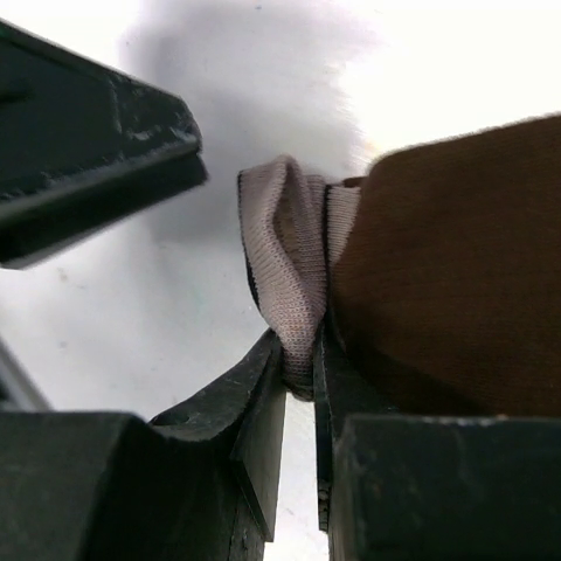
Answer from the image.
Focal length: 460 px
(1) Before grasping the dark brown fabric sock, does the gripper need to go left? (Y/N)
Solution: N.
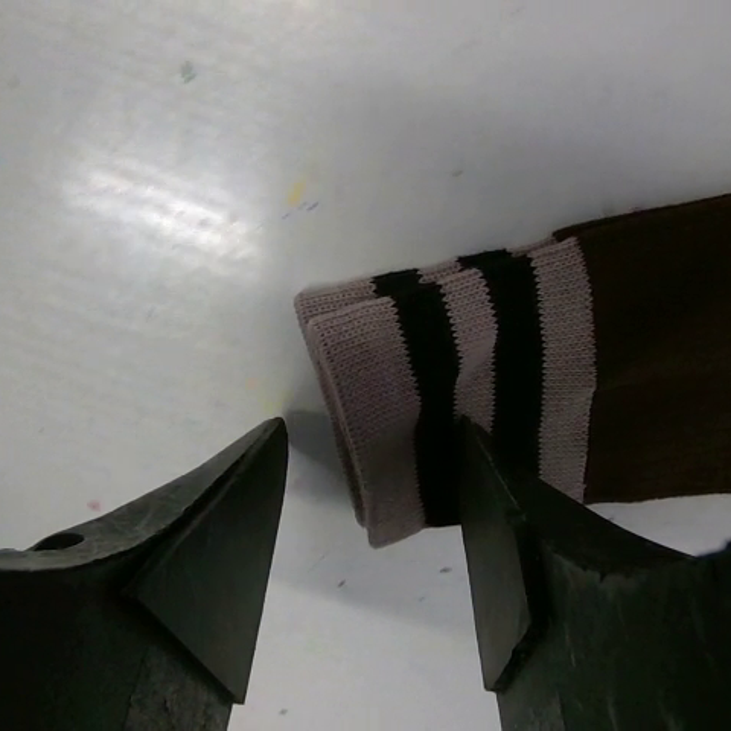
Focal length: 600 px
(2) Before grasping the dark brown fabric sock at (x=664, y=351), does the gripper need to go left? (Y/N)
Solution: N.
